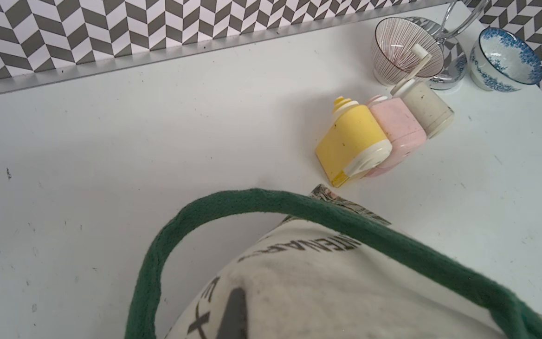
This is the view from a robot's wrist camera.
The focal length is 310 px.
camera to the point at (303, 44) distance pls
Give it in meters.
0.613 meters.
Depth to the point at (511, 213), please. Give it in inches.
21.7 inches.
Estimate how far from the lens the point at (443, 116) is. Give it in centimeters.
46.6 centimeters.
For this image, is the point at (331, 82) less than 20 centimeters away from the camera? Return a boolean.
False
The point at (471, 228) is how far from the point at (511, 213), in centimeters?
7.8 centimeters.
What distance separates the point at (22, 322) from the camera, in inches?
10.2 inches.
